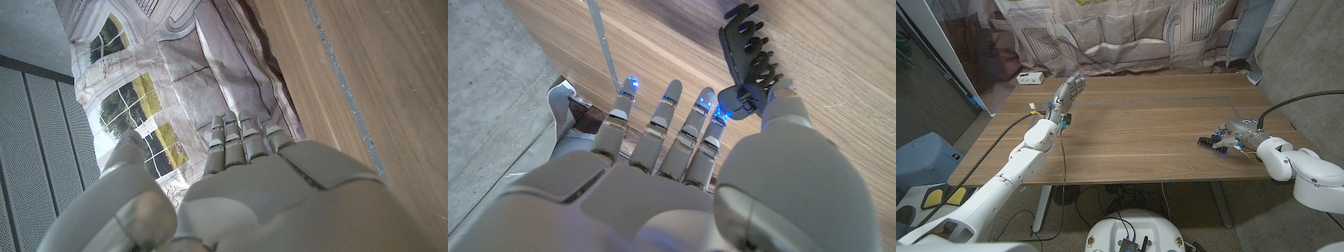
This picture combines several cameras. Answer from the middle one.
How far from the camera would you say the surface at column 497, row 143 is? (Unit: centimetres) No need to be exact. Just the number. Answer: 50
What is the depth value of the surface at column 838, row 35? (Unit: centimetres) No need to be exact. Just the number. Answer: 13
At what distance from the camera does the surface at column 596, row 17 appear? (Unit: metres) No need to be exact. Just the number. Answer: 0.26
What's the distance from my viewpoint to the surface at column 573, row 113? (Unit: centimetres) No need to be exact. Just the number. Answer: 71
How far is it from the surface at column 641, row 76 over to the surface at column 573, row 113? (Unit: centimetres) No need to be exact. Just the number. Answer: 50
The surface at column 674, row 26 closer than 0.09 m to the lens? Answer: no
